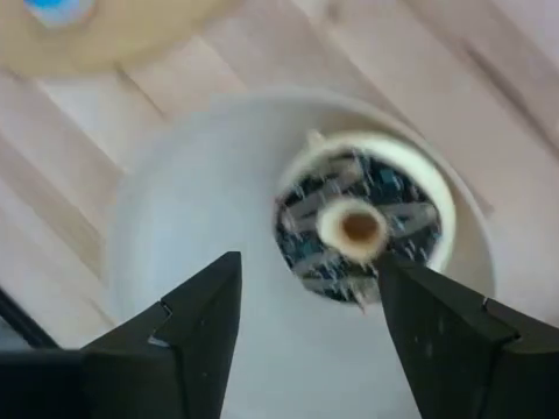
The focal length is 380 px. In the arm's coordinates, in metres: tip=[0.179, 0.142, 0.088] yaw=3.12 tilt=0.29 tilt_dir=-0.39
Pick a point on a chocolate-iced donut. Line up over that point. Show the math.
Chocolate-iced donut: pixel (360, 227)
Where the gripper would land: (344, 217)
Error right in the image ≈ 0.007 m
Error up in the image ≈ -0.005 m
Image right, in the arm's axes = (cos(yaw), sin(yaw)) = (cos(3.12), sin(3.12)) = (-1.000, 0.022)
Image up, in the arm's axes = (-sin(yaw), cos(yaw)) = (-0.022, -1.000)
Move = error right × image right + error up × image up = 0.007 × (-1.000, 0.022) + (-0.005) × (-0.022, -1.000) = (-0.007, 0.005) m
Target = tip + move = (0.179, 0.142) + (-0.007, 0.005) = (0.172, 0.147) m
Distance to move = √((-0.007)² + 0.005²) = 0.009 m
Lined up already (within 0.02 m)? 0.009 < 0.02, so yes
